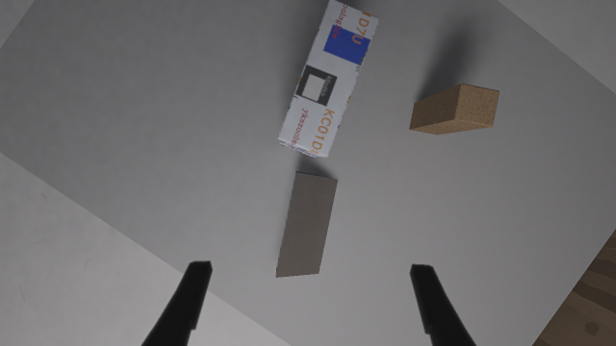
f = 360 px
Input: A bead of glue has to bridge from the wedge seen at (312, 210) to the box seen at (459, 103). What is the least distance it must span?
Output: 3.4 in
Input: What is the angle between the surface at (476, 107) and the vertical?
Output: 90 degrees
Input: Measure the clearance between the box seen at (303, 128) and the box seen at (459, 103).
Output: 2.9 in
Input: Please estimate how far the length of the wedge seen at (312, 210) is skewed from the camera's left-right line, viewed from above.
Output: 79 degrees
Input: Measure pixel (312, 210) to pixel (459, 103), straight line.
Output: 6.1 in
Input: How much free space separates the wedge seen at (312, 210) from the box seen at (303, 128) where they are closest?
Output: 0.7 in
